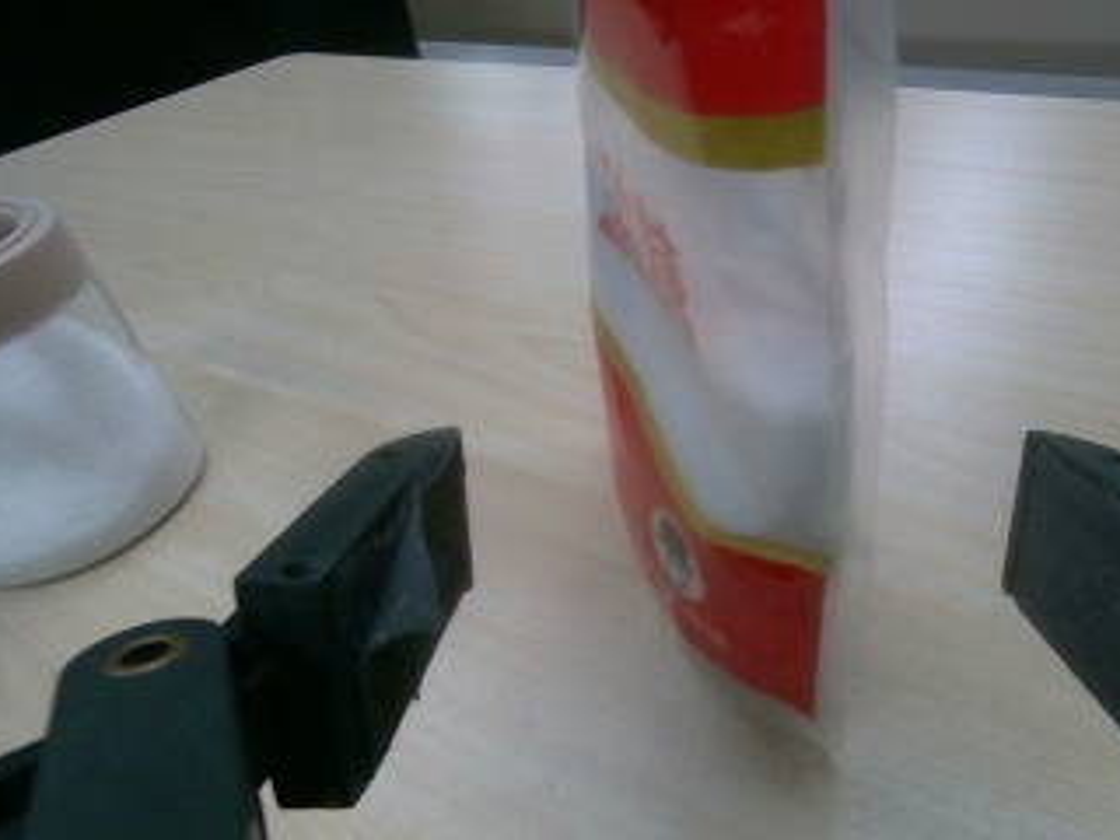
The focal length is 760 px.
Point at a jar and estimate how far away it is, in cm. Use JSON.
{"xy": [64, 446], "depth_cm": 21.6}
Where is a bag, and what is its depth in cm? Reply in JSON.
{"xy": [736, 89], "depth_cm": 9.2}
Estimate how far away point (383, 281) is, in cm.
36.0
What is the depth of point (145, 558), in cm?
23.8
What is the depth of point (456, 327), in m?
0.322
